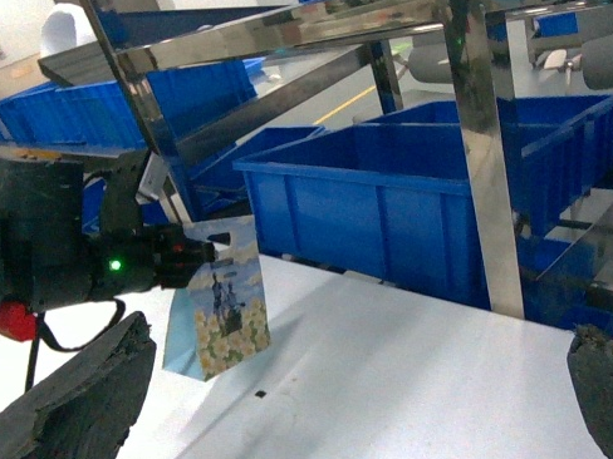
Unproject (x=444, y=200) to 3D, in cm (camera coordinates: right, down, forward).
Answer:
(16.9, -3.6, 61.1)

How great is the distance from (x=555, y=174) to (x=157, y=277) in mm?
656

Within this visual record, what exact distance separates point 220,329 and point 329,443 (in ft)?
0.494

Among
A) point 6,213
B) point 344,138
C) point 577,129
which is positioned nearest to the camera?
point 6,213

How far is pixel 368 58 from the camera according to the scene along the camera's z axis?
129.3cm

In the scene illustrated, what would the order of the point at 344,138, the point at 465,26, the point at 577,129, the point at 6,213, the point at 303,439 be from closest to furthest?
the point at 6,213 → the point at 465,26 → the point at 303,439 → the point at 577,129 → the point at 344,138

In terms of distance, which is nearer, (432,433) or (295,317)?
(432,433)

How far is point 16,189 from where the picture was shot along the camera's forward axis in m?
0.323

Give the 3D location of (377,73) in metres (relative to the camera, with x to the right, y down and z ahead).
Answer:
(0.188, -0.414, 1.313)

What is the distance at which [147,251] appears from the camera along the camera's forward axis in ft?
1.361

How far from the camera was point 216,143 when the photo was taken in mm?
1042

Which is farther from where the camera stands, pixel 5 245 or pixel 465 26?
pixel 465 26

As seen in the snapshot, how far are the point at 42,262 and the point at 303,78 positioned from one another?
92.7 cm

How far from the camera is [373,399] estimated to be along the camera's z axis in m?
0.495

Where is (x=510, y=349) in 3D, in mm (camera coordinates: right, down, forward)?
(202, 119, 493)

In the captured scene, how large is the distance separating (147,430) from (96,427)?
0.526m

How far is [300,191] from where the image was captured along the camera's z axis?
80.0 cm

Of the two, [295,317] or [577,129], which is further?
[577,129]

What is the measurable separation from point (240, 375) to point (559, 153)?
601mm

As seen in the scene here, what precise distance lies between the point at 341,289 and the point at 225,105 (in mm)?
610

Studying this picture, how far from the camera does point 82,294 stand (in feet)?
1.210

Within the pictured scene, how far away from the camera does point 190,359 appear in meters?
0.492

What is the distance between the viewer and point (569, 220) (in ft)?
2.992
